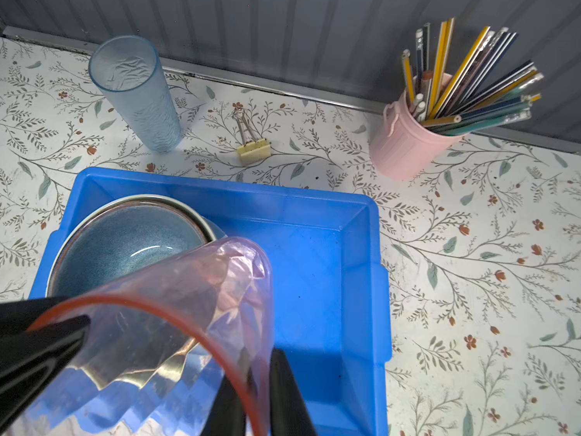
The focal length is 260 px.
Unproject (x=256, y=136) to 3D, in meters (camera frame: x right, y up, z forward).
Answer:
(-0.061, 0.131, 0.441)

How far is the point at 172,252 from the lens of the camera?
0.27m

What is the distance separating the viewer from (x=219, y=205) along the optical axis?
345 millimetres

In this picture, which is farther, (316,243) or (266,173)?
(266,173)

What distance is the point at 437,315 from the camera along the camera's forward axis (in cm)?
39.2

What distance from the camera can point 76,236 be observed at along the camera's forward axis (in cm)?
21.3

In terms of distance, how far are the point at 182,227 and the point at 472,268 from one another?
16.26 inches

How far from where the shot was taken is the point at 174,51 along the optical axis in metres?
0.48

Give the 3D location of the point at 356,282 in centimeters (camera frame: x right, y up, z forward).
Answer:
(7.8, -7.3, 33.3)

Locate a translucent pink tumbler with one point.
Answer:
[182,312]

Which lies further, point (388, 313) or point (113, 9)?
point (113, 9)

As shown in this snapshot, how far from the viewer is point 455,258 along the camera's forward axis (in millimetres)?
421

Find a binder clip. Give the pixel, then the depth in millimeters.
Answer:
(252, 149), 427 millimeters

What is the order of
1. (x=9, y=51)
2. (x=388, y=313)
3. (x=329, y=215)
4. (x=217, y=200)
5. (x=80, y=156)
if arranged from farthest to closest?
(x=9, y=51)
(x=80, y=156)
(x=329, y=215)
(x=217, y=200)
(x=388, y=313)

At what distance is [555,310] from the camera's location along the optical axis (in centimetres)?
41.5

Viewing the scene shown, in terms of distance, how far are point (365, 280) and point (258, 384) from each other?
0.25m

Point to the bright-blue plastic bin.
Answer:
(324, 251)

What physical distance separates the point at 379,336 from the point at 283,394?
0.24m

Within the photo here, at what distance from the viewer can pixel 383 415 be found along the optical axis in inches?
10.16

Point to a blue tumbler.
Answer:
[138,94]
